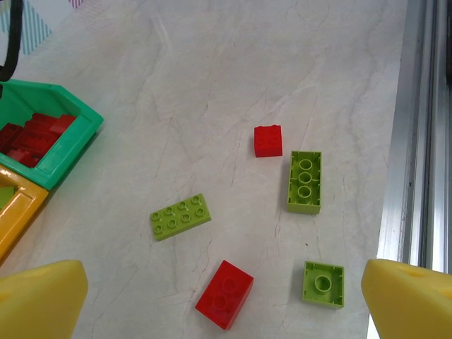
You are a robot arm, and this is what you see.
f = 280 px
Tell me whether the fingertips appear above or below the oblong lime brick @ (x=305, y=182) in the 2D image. below
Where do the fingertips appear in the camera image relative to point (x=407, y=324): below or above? above
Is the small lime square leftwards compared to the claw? no
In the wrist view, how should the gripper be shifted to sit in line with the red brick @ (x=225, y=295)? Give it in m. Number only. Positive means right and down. +0.003, +0.129
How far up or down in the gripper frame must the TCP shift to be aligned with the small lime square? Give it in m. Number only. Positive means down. +0.113
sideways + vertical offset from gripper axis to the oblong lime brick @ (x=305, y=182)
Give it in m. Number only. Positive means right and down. +0.083, +0.061
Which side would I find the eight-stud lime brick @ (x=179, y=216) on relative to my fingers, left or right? left
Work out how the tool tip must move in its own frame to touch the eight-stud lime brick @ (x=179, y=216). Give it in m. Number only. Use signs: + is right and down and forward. -0.046, +0.105, +0.181
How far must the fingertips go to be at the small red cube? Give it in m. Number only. 0.242
